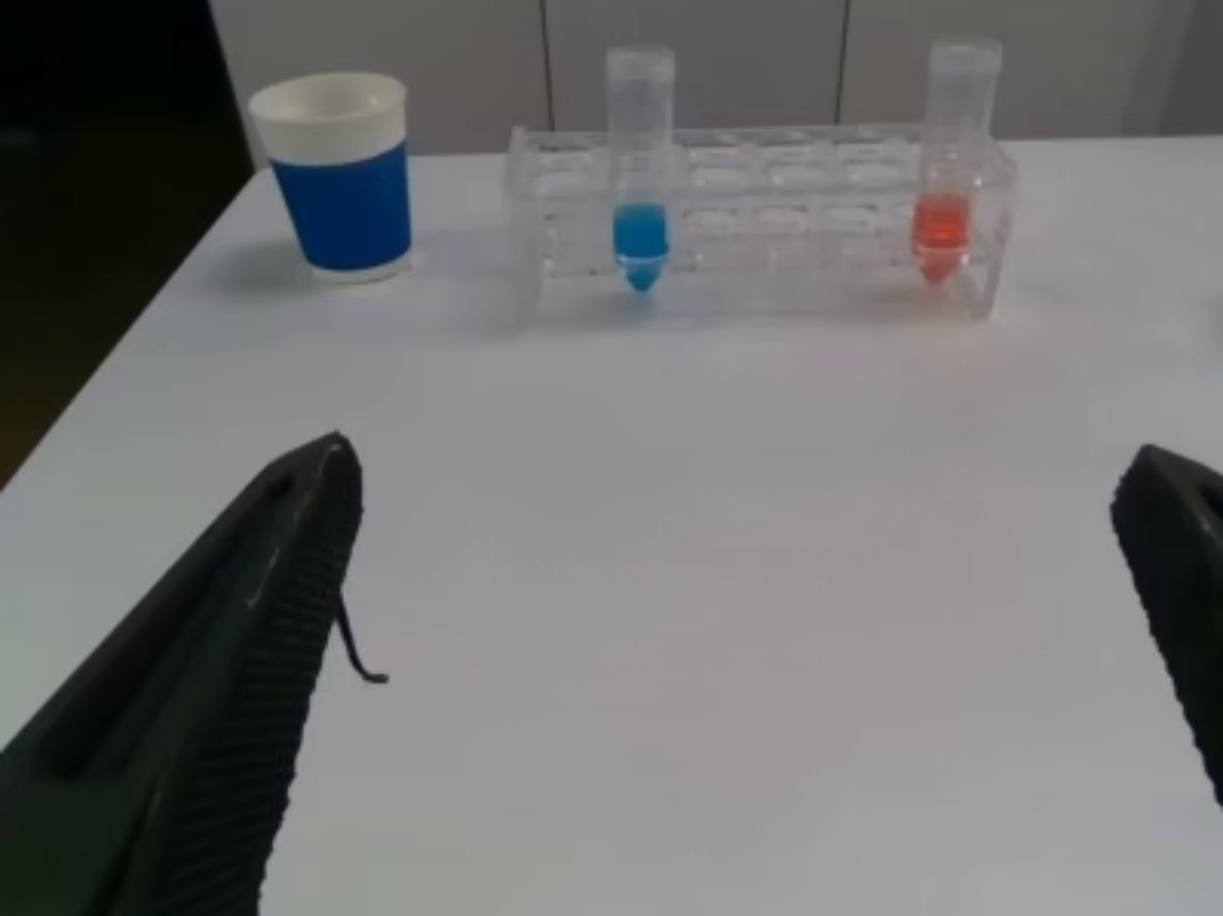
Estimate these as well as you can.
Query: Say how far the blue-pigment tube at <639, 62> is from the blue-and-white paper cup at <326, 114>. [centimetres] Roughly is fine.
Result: About 18 cm apart.
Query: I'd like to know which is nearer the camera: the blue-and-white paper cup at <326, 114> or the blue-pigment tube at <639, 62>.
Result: The blue-pigment tube is closer to the camera.
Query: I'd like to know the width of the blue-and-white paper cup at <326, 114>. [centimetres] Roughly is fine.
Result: Something like 6 cm.
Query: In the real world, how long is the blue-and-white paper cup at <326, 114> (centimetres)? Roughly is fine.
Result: I'd guess 11 cm.
